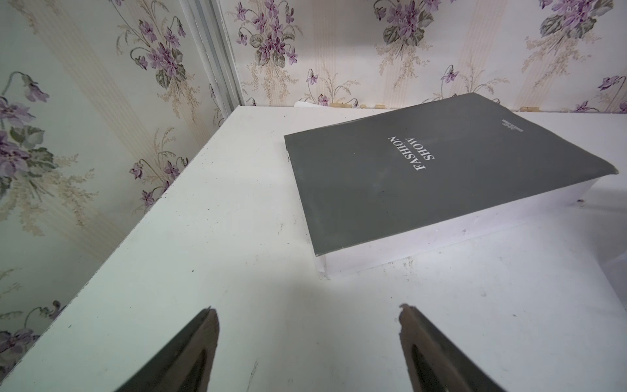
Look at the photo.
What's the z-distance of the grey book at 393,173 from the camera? 212 millimetres
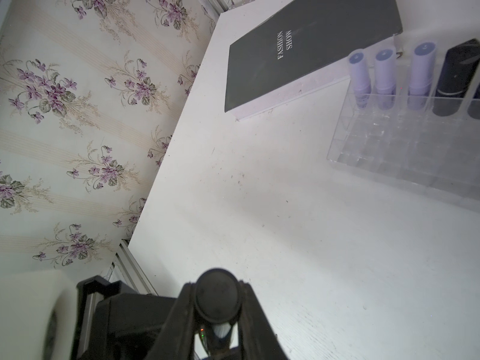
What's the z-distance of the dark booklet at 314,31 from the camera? 321 millimetres
